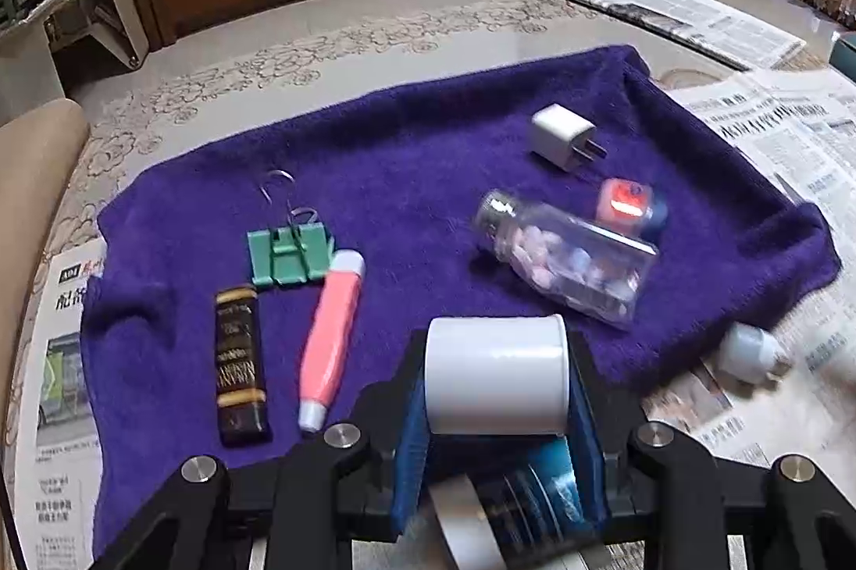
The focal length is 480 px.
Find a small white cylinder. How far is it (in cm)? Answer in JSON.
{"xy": [496, 376], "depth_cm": 9.9}
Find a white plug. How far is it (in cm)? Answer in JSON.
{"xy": [561, 133], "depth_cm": 26.6}
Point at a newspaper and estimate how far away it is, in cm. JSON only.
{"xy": [704, 24], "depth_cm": 48.2}
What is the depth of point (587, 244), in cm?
19.9
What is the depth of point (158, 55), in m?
1.480
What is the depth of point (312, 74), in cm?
38.7
